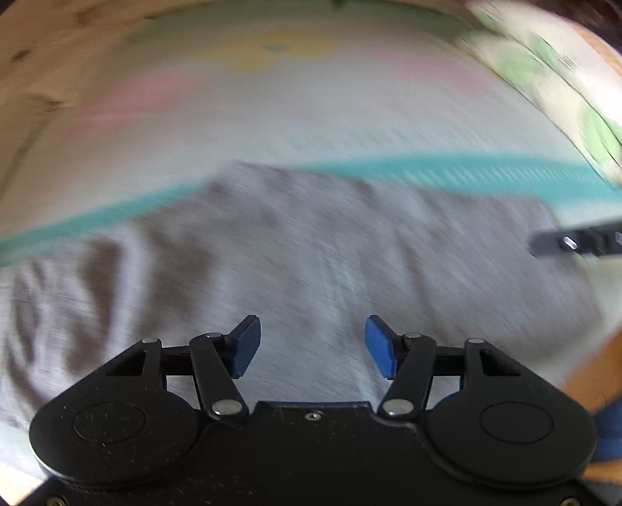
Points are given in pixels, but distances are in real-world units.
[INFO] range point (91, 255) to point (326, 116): 32.2 centimeters
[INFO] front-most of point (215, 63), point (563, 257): Point (563, 257)
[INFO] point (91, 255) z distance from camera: 20.7 centimeters
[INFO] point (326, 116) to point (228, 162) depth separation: 5.7 centimeters
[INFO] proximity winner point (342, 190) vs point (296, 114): Point (342, 190)
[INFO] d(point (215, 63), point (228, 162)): 34.7 centimeters
